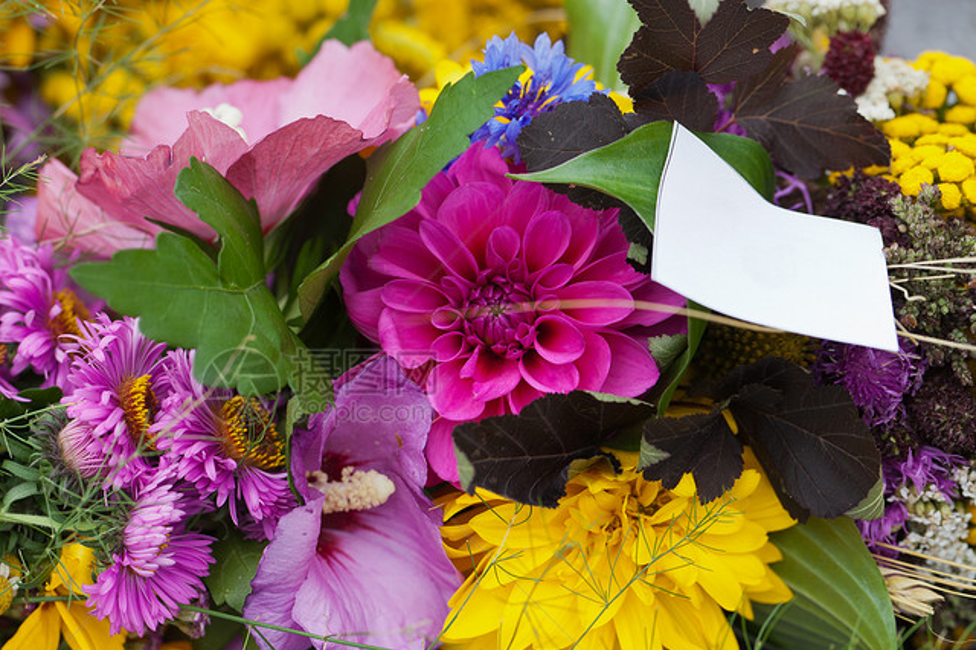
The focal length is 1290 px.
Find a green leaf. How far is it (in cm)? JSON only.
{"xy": [647, 164], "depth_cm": 31.0}
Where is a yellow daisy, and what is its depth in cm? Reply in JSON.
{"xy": [609, 582], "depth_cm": 33.0}
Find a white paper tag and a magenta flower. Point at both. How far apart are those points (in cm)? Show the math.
White paper tag: pixel (766, 255), depth ≈ 30.6 cm
Magenta flower: pixel (234, 145), depth ≈ 32.5 cm
Gap across the image ≈ 13.1 cm
Depth gap = 32.5 − 30.6 = 1.9 cm
Total distance = √(gap across the image² + depth gap²) = √(13.1² + 1.9²) = 13.2 cm
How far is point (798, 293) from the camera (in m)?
0.300
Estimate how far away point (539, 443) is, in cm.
31.8
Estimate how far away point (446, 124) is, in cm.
31.4
